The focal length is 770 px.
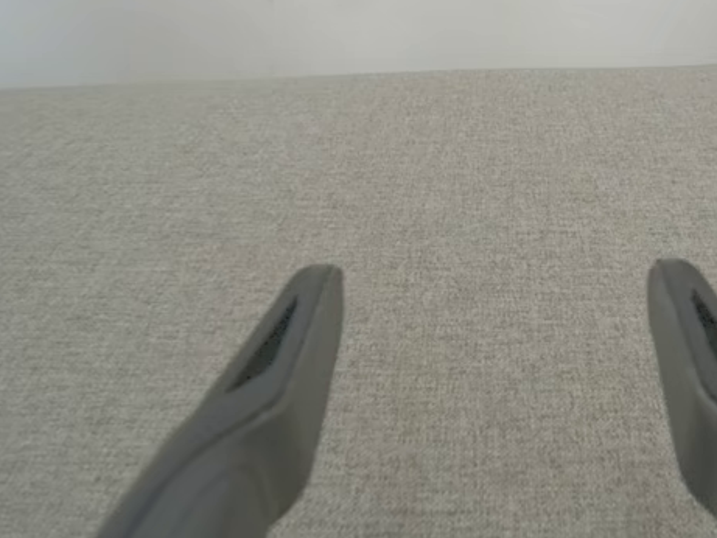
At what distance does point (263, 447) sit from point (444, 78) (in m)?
0.293

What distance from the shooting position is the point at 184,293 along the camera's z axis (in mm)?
229

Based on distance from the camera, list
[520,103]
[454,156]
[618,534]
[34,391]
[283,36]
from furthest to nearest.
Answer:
[283,36] > [520,103] > [454,156] > [34,391] > [618,534]

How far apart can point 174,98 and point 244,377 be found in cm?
29.0

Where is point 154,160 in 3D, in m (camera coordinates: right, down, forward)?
(-0.073, -0.040, 0.305)

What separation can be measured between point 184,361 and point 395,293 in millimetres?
57

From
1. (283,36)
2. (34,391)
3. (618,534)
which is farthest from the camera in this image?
(283,36)

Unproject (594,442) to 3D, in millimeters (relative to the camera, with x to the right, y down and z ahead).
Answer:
(52, 39, 162)

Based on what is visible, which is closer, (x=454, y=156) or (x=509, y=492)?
(x=509, y=492)

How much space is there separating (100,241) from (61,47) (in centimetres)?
37.4

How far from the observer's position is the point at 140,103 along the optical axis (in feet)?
1.191

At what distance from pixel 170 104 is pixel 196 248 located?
0.130 meters

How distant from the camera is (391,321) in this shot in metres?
0.205

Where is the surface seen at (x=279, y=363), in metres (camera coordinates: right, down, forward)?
(-0.009, 0.011, 0.094)

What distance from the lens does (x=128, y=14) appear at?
557 millimetres

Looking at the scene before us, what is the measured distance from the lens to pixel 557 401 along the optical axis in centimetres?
17.3

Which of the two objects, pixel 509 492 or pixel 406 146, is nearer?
pixel 509 492

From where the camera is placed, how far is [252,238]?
9.74 inches

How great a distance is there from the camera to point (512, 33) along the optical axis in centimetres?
50.7

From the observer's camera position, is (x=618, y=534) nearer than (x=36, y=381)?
Yes

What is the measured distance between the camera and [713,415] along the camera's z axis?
0.257 ft

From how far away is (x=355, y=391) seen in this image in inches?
7.40
